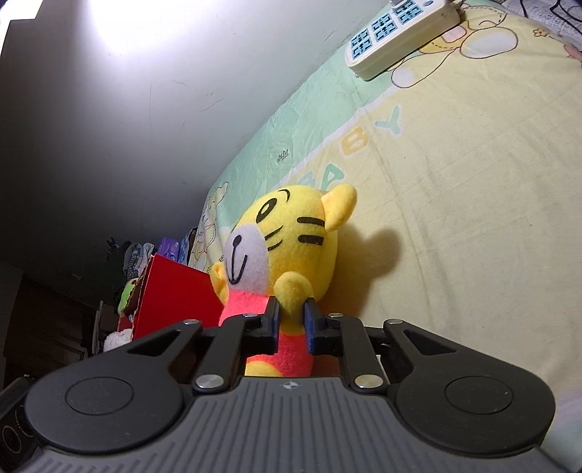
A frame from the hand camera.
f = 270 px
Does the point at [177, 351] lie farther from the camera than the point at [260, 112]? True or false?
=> false
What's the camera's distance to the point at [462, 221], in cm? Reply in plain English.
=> It's 15.0 cm away.
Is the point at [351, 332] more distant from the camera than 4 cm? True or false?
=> true
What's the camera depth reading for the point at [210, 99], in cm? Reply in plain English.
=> About 53.4 cm.
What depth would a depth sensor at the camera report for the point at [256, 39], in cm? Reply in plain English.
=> I'd say 42.1 cm.
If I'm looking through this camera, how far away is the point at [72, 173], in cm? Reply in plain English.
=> Roughly 69.4 cm.
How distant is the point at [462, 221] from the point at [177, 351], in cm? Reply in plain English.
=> approx 16.9 cm
